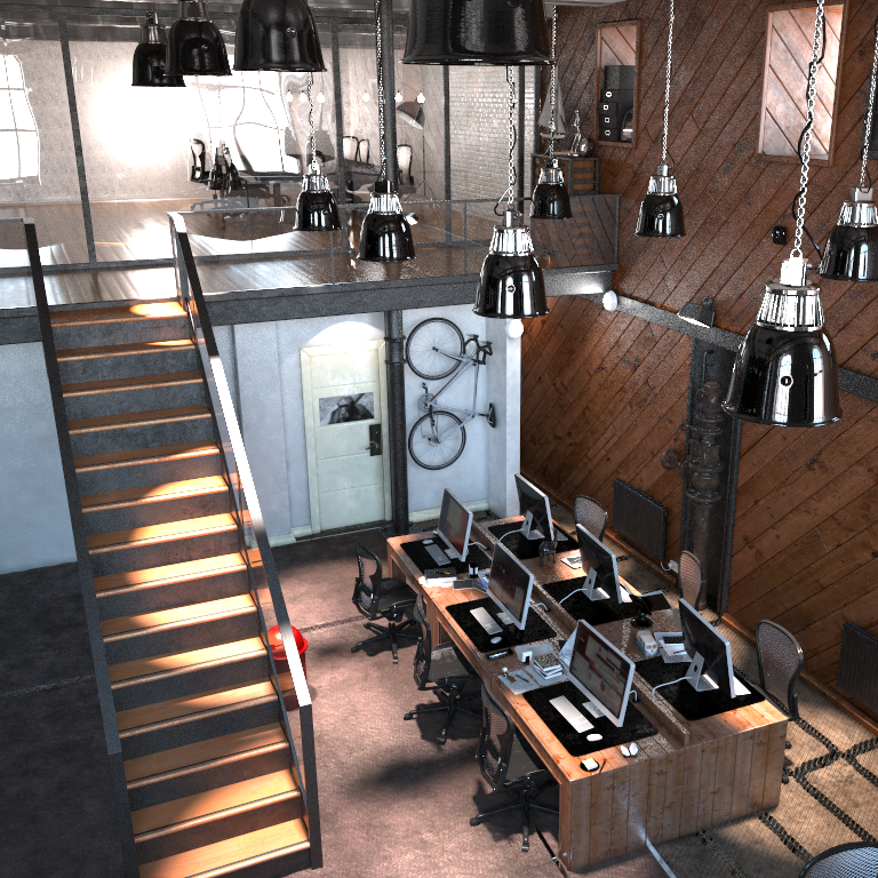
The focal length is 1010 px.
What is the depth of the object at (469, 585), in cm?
909.7
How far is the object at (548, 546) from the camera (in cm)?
959.0
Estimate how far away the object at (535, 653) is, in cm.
808.2
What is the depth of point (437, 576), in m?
9.230
